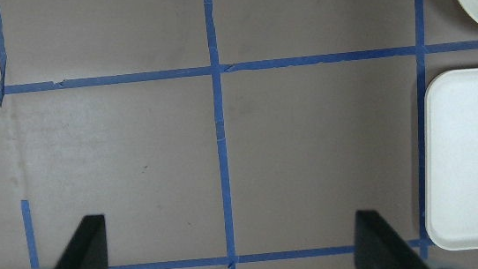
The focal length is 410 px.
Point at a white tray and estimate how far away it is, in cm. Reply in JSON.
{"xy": [451, 98], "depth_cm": 48.3}
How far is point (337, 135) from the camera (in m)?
0.492
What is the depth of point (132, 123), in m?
0.491
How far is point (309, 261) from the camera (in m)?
0.514
